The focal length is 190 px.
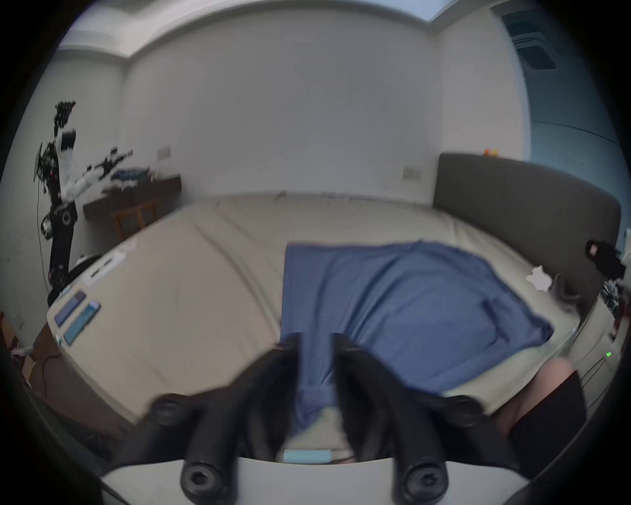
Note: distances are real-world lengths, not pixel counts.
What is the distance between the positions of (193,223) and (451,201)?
5.519 feet

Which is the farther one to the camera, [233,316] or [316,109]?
[316,109]

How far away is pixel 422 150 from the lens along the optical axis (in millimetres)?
1254

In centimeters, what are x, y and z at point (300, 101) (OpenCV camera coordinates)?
(-11.1, -112.6, 108.7)

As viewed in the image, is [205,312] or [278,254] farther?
[278,254]

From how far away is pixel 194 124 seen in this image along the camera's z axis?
3.554ft

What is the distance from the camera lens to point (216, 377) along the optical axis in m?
0.206

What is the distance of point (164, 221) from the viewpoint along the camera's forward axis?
79.6 cm

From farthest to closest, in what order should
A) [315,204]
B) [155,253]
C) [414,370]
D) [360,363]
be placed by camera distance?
1. [315,204]
2. [155,253]
3. [414,370]
4. [360,363]

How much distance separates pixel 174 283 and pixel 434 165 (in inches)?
73.69

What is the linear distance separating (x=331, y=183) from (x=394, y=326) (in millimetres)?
1286

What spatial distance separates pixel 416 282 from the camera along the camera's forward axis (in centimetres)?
42.9

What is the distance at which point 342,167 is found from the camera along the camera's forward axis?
134.3 cm

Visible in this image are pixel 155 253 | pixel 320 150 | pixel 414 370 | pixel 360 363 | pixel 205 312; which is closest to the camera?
pixel 360 363

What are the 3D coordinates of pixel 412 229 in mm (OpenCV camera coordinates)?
(470, -118, 829)

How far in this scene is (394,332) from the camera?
0.985ft

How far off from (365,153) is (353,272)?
47.07 inches

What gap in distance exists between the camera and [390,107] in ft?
3.605

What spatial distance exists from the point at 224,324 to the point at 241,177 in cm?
134.8

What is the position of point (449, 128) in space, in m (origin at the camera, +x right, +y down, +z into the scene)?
(1.119, -1.047, 1.066)

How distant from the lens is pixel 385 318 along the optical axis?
329 millimetres

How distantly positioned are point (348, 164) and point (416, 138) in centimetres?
63.8

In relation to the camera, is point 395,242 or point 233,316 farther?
point 395,242
